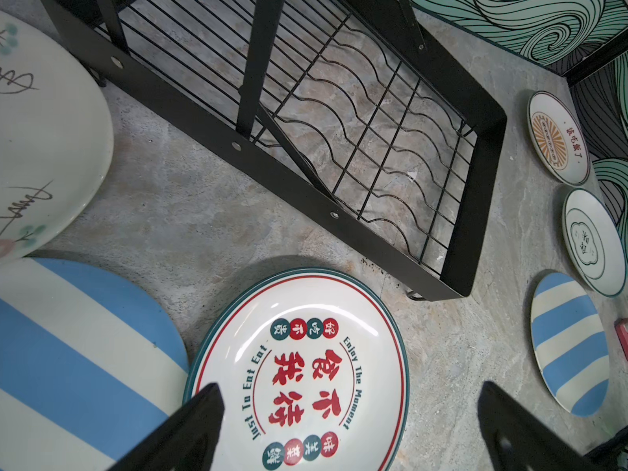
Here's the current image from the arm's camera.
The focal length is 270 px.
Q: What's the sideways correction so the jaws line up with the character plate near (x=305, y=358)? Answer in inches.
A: left 1.6 inches
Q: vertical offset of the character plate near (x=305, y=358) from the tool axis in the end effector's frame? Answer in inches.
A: down 4.6 inches
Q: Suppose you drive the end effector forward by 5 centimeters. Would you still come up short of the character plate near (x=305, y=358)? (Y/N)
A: Y
